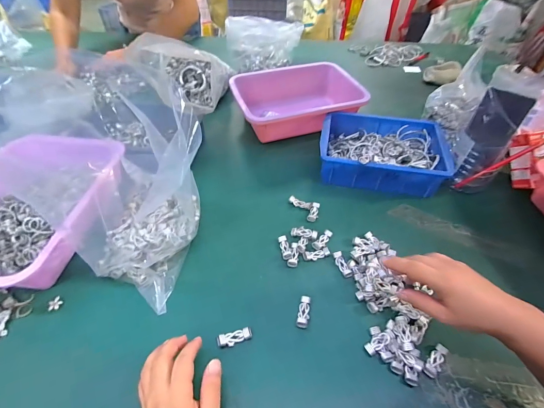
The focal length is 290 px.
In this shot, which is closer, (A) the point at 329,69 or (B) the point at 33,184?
(B) the point at 33,184

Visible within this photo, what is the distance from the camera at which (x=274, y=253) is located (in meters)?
0.477

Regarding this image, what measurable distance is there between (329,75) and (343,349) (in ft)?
2.184

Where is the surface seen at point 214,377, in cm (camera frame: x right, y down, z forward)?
(-6.3, 19.4, 32.2)

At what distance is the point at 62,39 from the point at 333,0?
2206 millimetres

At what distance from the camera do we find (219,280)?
1.493ft

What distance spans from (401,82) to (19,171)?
1009 mm

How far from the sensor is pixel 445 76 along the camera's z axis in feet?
2.621

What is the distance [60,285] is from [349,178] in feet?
1.692

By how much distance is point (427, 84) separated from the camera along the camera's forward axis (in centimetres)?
85.2

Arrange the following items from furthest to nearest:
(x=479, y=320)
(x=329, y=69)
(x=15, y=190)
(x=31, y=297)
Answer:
(x=329, y=69), (x=15, y=190), (x=31, y=297), (x=479, y=320)

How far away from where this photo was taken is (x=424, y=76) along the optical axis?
2.778 feet

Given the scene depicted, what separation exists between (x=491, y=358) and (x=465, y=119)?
437 mm

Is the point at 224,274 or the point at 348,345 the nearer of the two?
the point at 348,345

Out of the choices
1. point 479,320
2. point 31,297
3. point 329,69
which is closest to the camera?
point 479,320

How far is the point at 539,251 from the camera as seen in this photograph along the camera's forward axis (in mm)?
485

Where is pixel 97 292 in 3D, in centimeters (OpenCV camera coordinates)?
(-25.9, 13.1, 43.2)

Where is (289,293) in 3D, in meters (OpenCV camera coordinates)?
(0.026, 0.134, 0.429)

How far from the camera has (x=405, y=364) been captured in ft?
1.186

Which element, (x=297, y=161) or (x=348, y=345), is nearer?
(x=348, y=345)

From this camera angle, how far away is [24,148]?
0.549m

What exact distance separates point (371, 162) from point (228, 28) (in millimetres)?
603

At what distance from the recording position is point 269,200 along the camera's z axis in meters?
0.573
